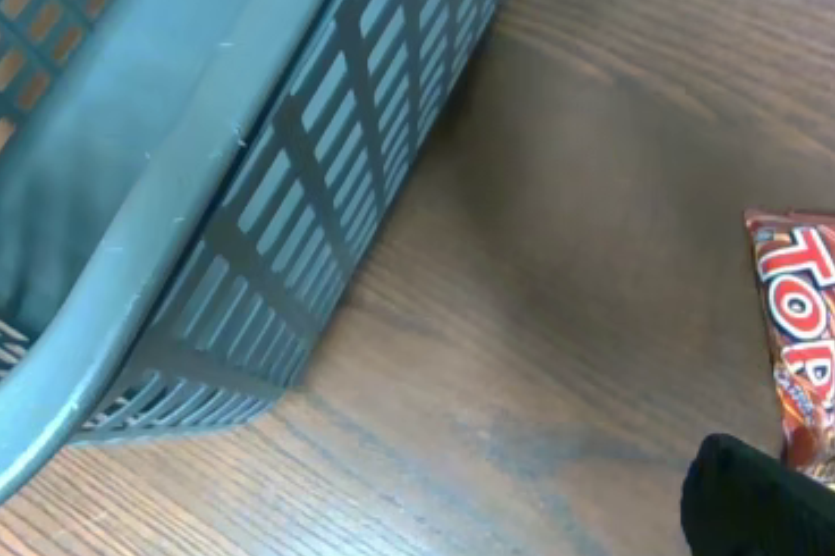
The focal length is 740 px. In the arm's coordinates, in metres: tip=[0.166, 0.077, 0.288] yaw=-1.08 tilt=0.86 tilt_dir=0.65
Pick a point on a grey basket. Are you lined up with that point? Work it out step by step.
Grey basket: pixel (32, 51)
Going straight down, the gripper lands at: (432, 509)
Error right in the image ≈ -0.225 m
Error up in the image ≈ 0.253 m
Image right, in the arm's axes = (cos(yaw), sin(yaw)) = (cos(-1.08), sin(-1.08)) = (0.471, -0.882)
Image up, in the arm's axes = (-sin(yaw), cos(yaw)) = (0.882, 0.471)
Move = error right · image right + error up · image up = -0.225 · (0.471, -0.882) + 0.253 · (0.882, 0.471) = (0.117, 0.318) m
New position = tip + move = (0.166, 0.077) + (0.117, 0.318) = (0.283, 0.395) m
Distance to move = √(0.117² + 0.318²) = 0.339 m
Lined up (within 0.02 m)? 0.339 ≥ 0.02, so no
